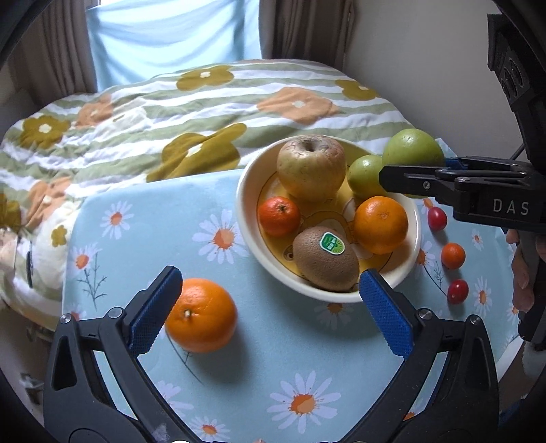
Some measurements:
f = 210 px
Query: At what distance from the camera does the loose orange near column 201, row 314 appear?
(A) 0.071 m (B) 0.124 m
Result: B
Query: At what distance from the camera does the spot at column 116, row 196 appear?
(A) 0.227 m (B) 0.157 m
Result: A
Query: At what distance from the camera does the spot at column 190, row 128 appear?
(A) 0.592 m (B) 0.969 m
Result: A
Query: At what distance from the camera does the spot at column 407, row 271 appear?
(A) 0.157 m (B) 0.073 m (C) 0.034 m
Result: A
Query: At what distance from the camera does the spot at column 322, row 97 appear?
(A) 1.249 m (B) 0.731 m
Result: B
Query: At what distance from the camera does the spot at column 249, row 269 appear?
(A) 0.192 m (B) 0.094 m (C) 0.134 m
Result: A
